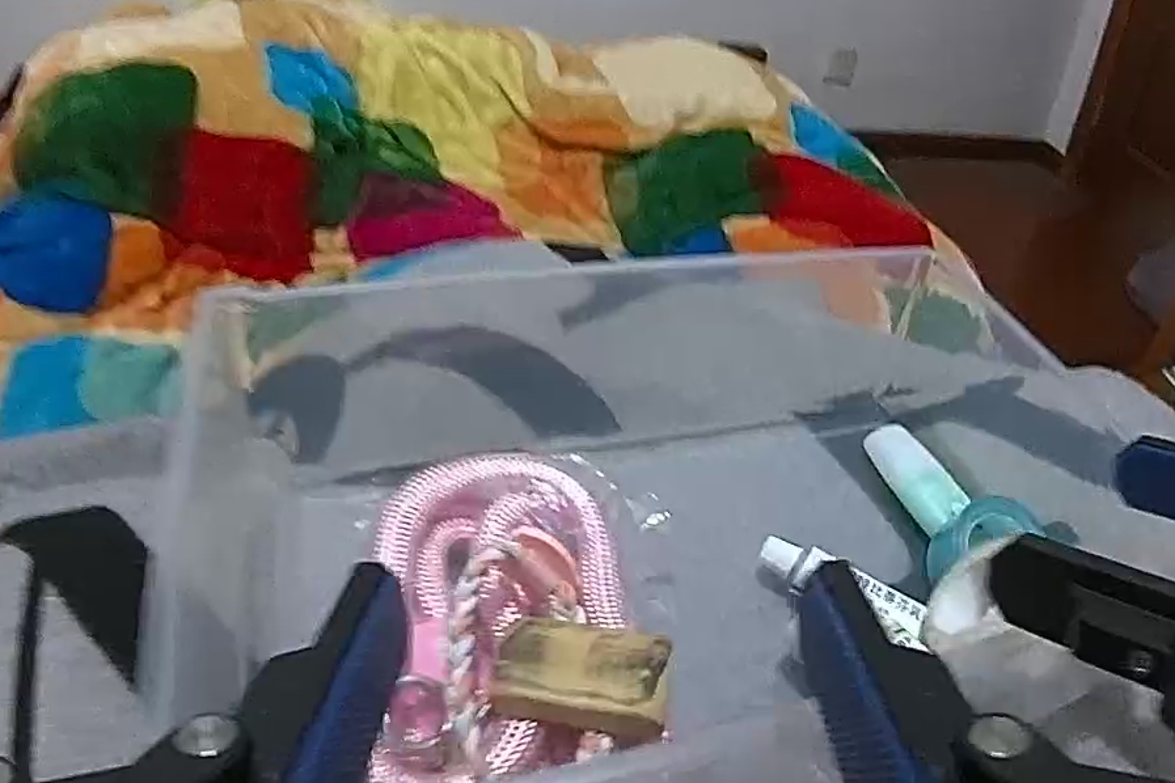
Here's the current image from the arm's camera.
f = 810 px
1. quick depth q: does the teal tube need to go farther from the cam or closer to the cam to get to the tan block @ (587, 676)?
Closer
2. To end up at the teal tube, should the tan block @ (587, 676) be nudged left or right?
Right
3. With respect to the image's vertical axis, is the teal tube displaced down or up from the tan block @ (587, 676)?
Up
